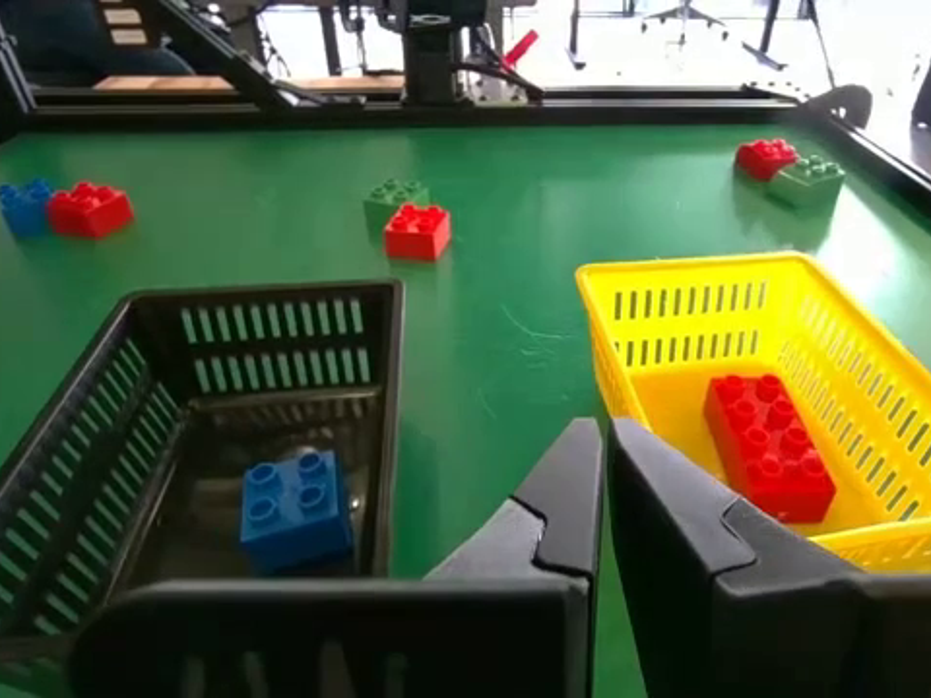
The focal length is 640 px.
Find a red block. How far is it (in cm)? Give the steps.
Position in the image: (769, 456)
Edge pixels: (727, 377), (802, 522)
Size in the image = √((802 − 727)² + (522 − 377)²) = 163 px
Actual size ≈ 6.5 cm
Depth = focal length × actual size / size in the image = 640 × 6.5 / 163 = 25.5 cm
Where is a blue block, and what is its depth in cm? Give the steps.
Position in the image: (295, 503)
Edge pixels: (282, 461), (302, 562)
Size in the image = √((302 − 282)² + (562 − 461)²) = 103 px
Actual size ≈ 3.6 cm
Depth = focal length × actual size / size in the image = 640 × 3.6 / 103 = 22.4 cm
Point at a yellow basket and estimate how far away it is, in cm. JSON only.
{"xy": [705, 318], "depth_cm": 29.5}
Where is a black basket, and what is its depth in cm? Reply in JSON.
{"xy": [225, 379], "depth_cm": 27.5}
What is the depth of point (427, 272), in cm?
37.9
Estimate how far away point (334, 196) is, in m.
0.456
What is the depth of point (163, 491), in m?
0.240
